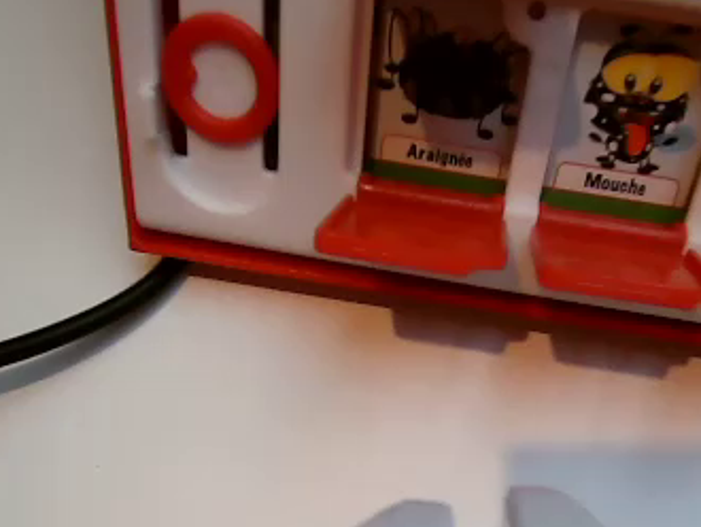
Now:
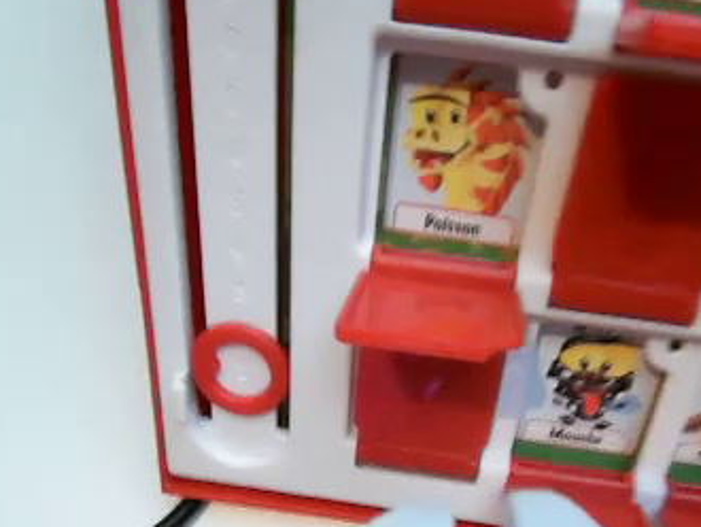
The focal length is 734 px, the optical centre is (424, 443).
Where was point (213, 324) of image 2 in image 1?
[187, 14]
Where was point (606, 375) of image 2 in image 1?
[655, 98]
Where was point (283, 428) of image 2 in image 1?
[271, 165]
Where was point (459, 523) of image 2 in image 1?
[474, 296]
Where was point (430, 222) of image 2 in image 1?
out of view
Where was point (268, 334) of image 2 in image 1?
[253, 30]
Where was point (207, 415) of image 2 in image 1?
[181, 149]
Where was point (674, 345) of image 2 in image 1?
out of view
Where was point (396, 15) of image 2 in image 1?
out of view
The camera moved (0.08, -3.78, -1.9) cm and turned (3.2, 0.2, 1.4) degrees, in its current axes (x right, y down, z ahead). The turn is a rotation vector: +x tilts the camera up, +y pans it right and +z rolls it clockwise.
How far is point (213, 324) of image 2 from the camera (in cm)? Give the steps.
In image 1: (187, 14)
Lens distortion: small
Corrected for the turn = (187, 14) rotated by (-3.2, -0.2, -1.4) degrees = (182, 73)
Parallax in y = 73 - 324 = -251 px
Pixels from centre = 73 - 443 = -370 px
Depth = (focal length * move down - pixels from centre * move ahead) / parallax = (734 * (-3.78) - (-370) * (-1.9)) / (-251) = (-2774.52 - 703) / (-251) = -3477.52 / (-251) = 13.9 cm
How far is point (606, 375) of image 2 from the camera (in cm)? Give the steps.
In image 1: (655, 98)
Lens distortion: small
Corrected for the turn = (655, 98) rotated by (-3.2, -0.2, -1.4) degrees = (639, 142)
Parallax in y = 142 - 375 = -233 px
Pixels from centre = 142 - 443 = -301 px
Depth = (focal length * move down - pixels from centre * move ahead) / parallax = (734 * (-3.78) - (-301) * (-1.9)) / (-233) = (-2774.52 - 571.9) / (-233) = -3346.42 / (-233) = 14.4 cm
